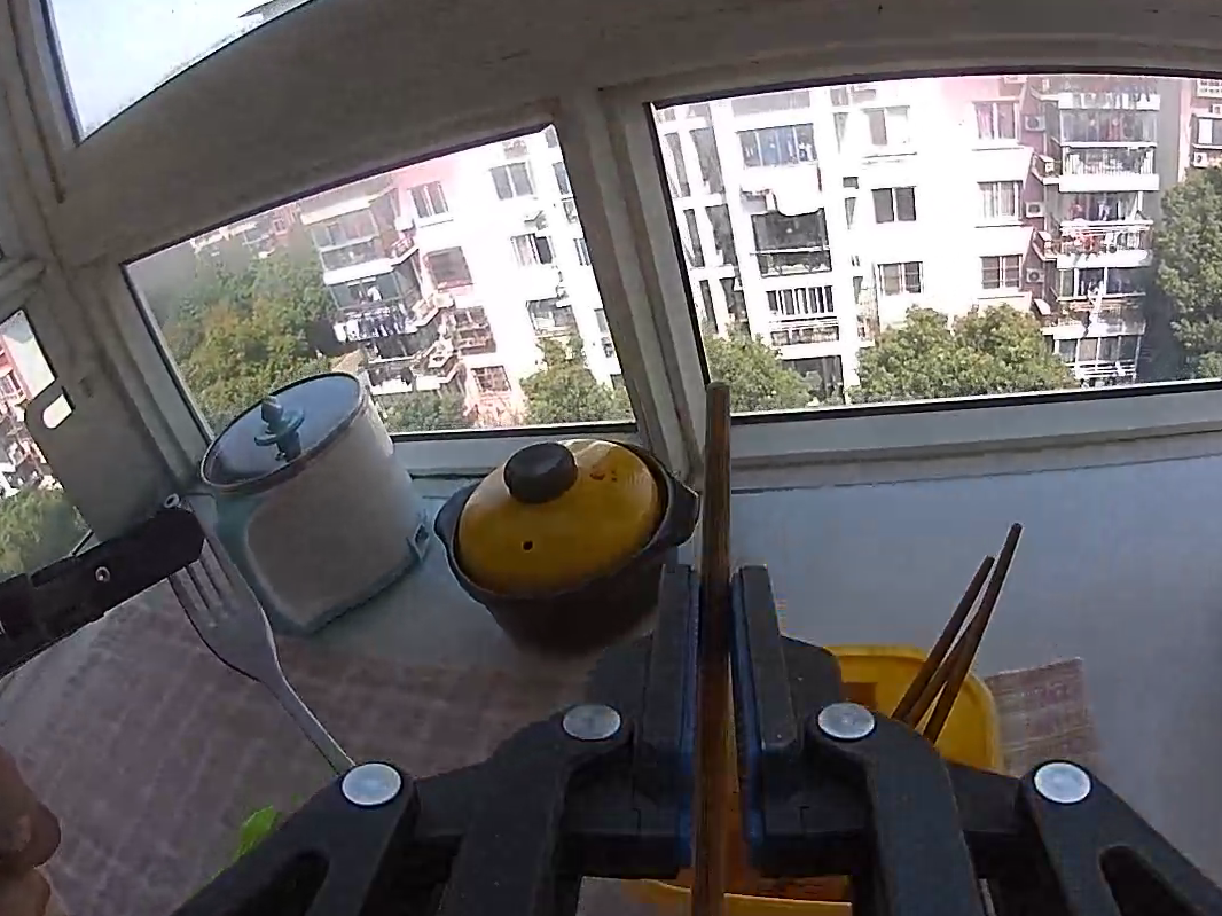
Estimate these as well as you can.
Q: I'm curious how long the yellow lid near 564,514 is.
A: 15 centimetres
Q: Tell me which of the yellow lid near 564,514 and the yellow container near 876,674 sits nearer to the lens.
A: The yellow container
